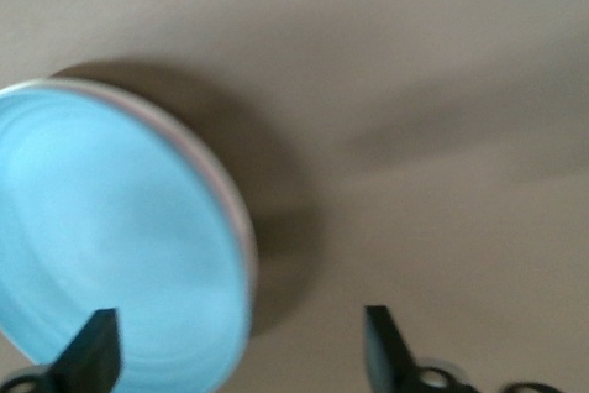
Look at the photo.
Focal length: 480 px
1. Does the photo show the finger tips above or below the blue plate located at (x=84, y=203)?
below
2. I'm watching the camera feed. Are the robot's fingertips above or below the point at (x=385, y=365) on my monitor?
above
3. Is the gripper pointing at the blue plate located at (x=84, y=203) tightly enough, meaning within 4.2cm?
no
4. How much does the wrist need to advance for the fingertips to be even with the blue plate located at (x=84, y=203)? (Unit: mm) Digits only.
116
